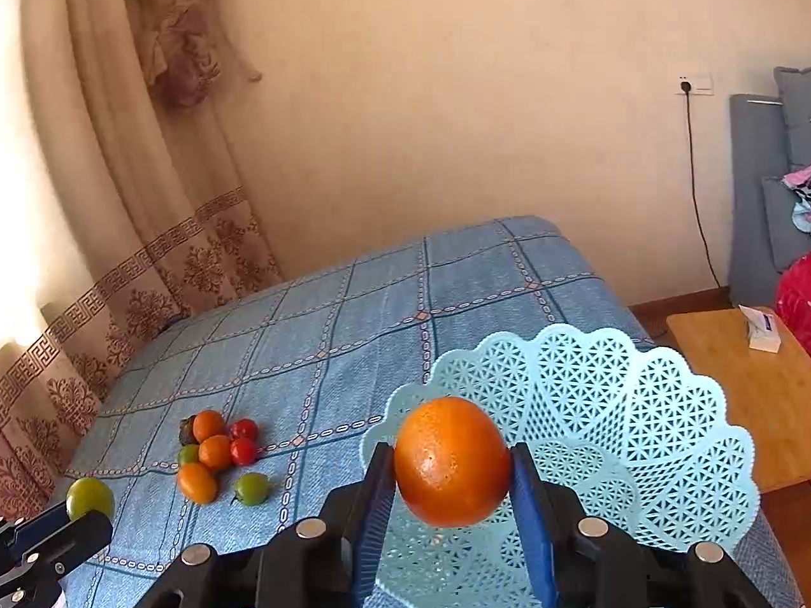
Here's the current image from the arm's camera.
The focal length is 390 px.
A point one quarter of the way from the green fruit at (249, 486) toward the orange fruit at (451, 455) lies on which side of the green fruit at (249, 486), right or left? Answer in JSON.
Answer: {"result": "right"}
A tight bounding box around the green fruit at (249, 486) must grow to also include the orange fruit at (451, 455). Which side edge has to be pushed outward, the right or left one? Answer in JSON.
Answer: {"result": "right"}
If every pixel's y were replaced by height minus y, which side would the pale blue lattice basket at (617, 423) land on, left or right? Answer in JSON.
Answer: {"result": "right"}
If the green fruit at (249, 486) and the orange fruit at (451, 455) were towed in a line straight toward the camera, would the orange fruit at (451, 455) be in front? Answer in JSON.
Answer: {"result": "yes"}
